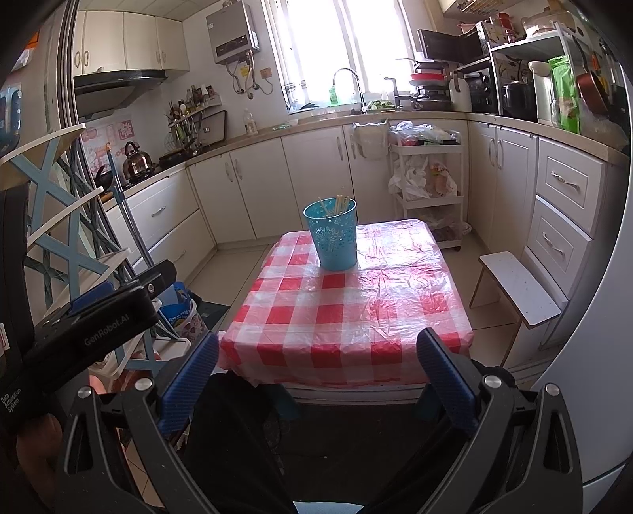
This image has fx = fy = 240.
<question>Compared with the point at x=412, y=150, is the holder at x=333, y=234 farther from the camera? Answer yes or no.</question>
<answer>No</answer>
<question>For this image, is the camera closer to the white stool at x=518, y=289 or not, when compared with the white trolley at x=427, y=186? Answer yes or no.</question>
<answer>Yes</answer>
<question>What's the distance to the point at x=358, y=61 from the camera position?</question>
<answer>140 cm</answer>
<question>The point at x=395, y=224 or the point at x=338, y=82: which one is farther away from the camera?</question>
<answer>The point at x=338, y=82</answer>
